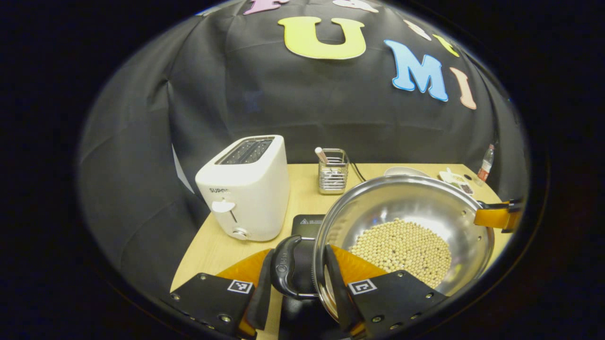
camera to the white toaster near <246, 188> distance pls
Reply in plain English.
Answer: From where the picture was taken, the white toaster near <246, 188> is about 18.0 cm away.
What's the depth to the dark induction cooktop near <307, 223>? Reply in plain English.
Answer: By my estimate, the dark induction cooktop near <307, 223> is 25.7 cm from the camera.
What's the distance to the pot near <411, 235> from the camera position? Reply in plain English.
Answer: The range from the camera to the pot near <411, 235> is 18.0 cm.
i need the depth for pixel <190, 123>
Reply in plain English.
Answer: By my estimate, pixel <190, 123> is 48.4 cm from the camera.
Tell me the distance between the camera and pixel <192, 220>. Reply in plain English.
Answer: The distance between the lens and pixel <192, 220> is 54.4 cm.
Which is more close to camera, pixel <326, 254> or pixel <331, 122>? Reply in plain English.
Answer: Of pixel <326, 254> and pixel <331, 122>, the one in front from the camera's view is pixel <326, 254>.
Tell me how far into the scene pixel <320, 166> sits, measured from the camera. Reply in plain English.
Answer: The scene depth at pixel <320, 166> is 39.2 cm.
